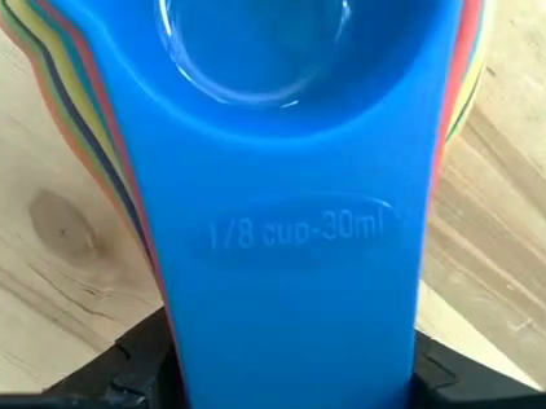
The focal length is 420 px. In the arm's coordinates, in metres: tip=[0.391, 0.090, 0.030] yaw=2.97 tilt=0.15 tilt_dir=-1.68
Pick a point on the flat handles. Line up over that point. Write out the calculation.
Flat handles: at (295, 338)
Going straight down, the gripper lands at: (265, 304)
Offset right in the image ≈ 0.001 m
Offset up in the image ≈ 0.012 m (measured in the arm's xy plane; from this camera angle, the point appears below the landing spot)
Image right, in the arm's axes = (cos(yaw), sin(yaw)) = (cos(2.97), sin(2.97)) = (-0.985, 0.171)
Image up, in the arm's axes = (-sin(yaw), cos(yaw)) = (-0.171, -0.985)
Move = offset right * image right + offset up * image up = 0.001 * (-0.985, 0.171) + 0.012 * (-0.171, -0.985) = (-0.003, -0.012) m
Target = tip + move = (0.391, 0.090) + (-0.003, -0.012) = (0.388, 0.078) m
Distance to move = sqrt((-0.003)^2 + (-0.012)^2) = 0.012 m
Lined up to begin with (within 0.02 m)? 0.012 < 0.02, so yes
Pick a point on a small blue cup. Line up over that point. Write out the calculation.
Small blue cup: at (289, 154)
Going straight down, the gripper lands at: (265, 304)
Offset right in the image ≈ -0.002 m
Offset up in the image ≈ 0.039 m
Image right, in the arm's axes = (cos(yaw), sin(yaw)) = (cos(2.97), sin(2.97)) = (-0.985, 0.171)
Image up, in the arm's axes = (-sin(yaw), cos(yaw)) = (-0.171, -0.985)
Move = offset right * image right + offset up * image up = -0.002 * (-0.985, 0.171) + 0.039 * (-0.171, -0.985) = (-0.005, -0.039) m
Target = tip + move = (0.391, 0.090) + (-0.005, -0.039) = (0.386, 0.051) m
Distance to move = sqrt((-0.005)^2 + (-0.039)^2) = 0.039 m
Lined up to begin with (within 0.02 m)? 0.039 >= 0.02, so no
